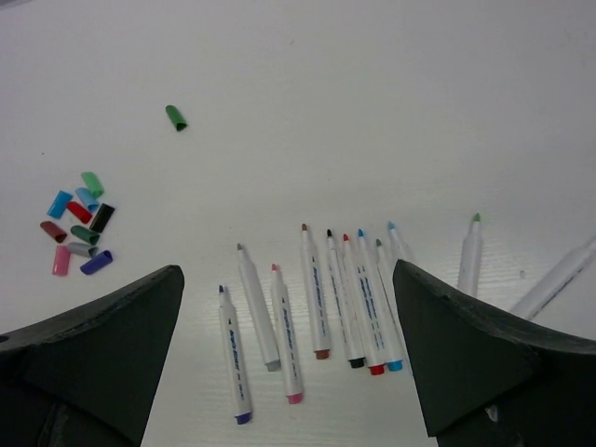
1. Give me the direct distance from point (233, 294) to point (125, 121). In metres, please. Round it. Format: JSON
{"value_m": 0.25}
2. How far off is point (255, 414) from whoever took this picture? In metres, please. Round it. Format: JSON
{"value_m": 0.29}
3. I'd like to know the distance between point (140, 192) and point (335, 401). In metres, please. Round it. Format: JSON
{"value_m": 0.28}
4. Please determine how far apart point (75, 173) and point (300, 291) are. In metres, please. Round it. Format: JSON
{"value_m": 0.30}
